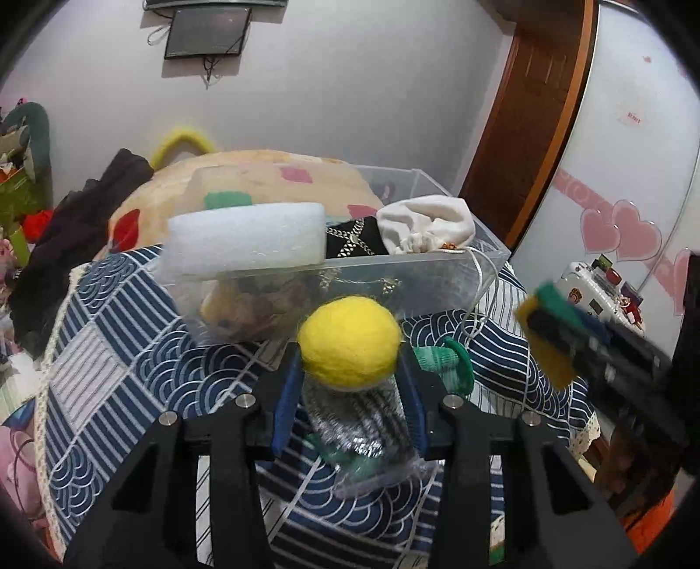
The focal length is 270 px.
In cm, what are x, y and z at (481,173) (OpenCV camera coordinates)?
(107.5, -89.4, 189.6)

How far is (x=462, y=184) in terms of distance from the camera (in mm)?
2100

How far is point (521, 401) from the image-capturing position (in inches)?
7.40

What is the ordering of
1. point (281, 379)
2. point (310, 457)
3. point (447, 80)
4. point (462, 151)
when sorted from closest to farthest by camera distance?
point (281, 379), point (310, 457), point (447, 80), point (462, 151)

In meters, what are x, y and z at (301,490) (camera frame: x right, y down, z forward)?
(-0.028, 0.121, 0.120)

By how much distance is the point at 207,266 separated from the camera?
11.2 cm

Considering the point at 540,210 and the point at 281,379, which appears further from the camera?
the point at 540,210

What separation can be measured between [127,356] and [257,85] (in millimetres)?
1444

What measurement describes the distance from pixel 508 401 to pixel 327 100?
1.60m

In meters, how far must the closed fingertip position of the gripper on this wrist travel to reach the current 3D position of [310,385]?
0.04

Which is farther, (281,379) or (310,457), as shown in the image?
(310,457)

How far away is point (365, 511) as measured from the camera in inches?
4.53

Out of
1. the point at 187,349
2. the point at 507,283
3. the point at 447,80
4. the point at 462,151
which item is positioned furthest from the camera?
the point at 462,151

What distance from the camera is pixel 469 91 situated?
1545 mm

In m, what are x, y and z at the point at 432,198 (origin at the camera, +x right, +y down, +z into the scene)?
(0.075, -0.076, 0.226)

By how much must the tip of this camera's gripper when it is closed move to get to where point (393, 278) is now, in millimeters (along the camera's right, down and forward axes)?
(29, -38, 44)

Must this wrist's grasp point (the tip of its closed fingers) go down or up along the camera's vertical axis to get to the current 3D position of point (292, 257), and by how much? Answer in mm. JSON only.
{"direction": "up", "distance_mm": 46}

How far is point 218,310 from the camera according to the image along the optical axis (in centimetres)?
14.7

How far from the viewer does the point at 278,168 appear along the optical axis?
9.93 inches

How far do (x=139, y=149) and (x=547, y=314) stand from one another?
1636 mm

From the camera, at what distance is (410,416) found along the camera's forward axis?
8.3 cm

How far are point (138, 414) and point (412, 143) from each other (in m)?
2.03

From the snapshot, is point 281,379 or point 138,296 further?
point 138,296

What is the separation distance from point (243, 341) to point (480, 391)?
19.1 cm

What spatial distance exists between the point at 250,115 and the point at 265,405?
151.3 cm

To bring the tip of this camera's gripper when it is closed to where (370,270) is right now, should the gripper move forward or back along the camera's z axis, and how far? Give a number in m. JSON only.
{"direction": "forward", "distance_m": 0.030}

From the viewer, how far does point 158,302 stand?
184mm
